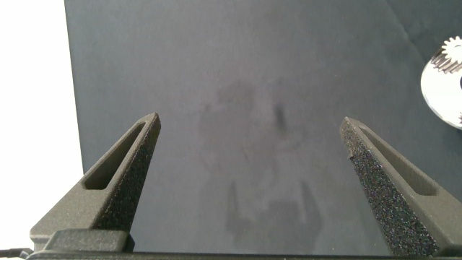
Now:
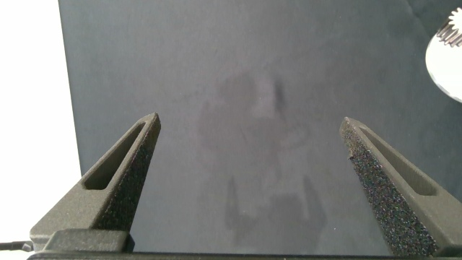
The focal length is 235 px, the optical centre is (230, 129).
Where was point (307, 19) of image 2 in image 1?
[307, 42]
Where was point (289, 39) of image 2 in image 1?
[290, 61]
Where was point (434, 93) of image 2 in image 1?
[429, 117]
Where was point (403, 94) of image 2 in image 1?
[399, 118]
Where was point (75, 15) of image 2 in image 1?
[83, 32]
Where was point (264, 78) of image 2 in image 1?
[266, 99]
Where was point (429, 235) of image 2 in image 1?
on the gripper
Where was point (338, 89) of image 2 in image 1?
[337, 111]
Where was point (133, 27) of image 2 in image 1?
[139, 45]
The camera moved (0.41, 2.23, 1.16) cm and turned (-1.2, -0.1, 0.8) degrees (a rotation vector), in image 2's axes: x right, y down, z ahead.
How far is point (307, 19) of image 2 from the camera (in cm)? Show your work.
Match in image 1: (307, 42)
Lens distortion: small
Without the rotation = (307, 42) rotated by (1.2, 0.1, -0.8) degrees = (307, 35)
Shift in y = 35 - 19 = 16 px
Pixels from centre = 35 - 129 = -94 px
Depth = (focal length · move down - pixels from centre · move ahead) / shift = (235 · 2.23 - (-94) · 1.16) / 16 = (524.05 - (-109.04)) / 16 = 633.09 / 16 = 39.6 cm
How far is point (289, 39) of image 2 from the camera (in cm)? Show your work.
Match in image 1: (290, 61)
Lens distortion: small
Without the rotation = (290, 61) rotated by (1.2, 0.1, -0.8) degrees = (290, 55)
Shift in y = 55 - 39 = 16 px
Pixels from centre = 55 - 129 = -74 px
Depth = (focal length · move down - pixels from centre · move ahead) / shift = (235 · 2.23 - (-74) · 1.16) / 16 = (524.05 - (-85.84)) / 16 = 609.89 / 16 = 38.1 cm
